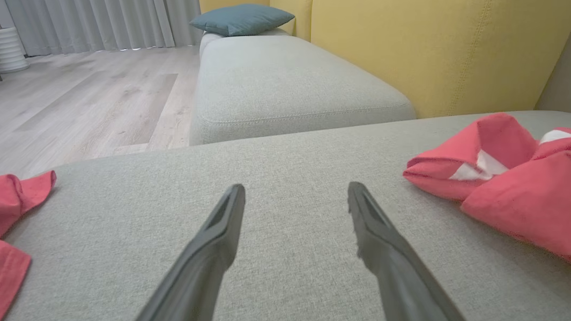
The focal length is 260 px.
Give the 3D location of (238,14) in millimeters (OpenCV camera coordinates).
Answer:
(-272, -854, 1553)

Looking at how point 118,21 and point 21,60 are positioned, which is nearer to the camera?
point 21,60

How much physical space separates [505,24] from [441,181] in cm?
51.4

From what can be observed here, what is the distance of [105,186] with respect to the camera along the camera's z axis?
313 mm

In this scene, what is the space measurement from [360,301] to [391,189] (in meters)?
0.134

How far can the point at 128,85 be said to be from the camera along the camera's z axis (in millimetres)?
1939

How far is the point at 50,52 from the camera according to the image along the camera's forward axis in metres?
3.081

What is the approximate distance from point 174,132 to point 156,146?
14.3 centimetres

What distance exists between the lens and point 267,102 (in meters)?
0.604

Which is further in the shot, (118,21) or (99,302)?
(118,21)

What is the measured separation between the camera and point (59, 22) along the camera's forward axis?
2.962m

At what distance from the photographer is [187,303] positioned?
0.198ft

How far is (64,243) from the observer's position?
0.238 meters

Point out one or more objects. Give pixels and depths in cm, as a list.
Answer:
- blue pillow [241,17]: 152.3 cm
- garment [553,194]: 17.3 cm

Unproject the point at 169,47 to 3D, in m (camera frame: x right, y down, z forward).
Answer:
(-1.411, -1.368, 3.233)

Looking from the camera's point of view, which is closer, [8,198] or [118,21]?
[8,198]

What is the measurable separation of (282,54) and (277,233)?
0.895m

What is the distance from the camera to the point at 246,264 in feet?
0.686
